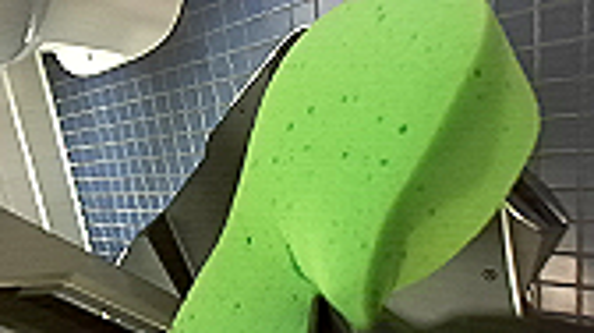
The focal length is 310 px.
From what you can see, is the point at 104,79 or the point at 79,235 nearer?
the point at 104,79

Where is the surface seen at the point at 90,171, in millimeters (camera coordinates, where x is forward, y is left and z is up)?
(1008, 651, -8)

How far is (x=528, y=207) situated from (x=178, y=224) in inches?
18.18

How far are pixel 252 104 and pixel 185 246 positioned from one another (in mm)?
280

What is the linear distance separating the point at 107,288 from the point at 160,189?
2.101 ft

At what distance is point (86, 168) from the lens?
1.01m

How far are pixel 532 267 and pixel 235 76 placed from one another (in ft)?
1.97

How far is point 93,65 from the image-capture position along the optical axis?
2.799 ft

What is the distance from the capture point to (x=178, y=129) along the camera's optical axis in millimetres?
787

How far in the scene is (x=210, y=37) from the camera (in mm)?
683

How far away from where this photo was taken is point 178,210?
508 mm

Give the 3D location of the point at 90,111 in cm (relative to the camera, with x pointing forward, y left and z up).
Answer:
(94.0, 60.7, 17.6)

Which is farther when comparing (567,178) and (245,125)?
(567,178)

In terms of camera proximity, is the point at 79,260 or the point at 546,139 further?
the point at 546,139

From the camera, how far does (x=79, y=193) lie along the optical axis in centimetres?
106.5

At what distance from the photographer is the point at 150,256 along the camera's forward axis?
1.617 feet

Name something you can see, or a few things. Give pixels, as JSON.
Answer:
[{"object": "sponge", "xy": [380, 161]}]

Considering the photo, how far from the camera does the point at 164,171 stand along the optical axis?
84.5 centimetres
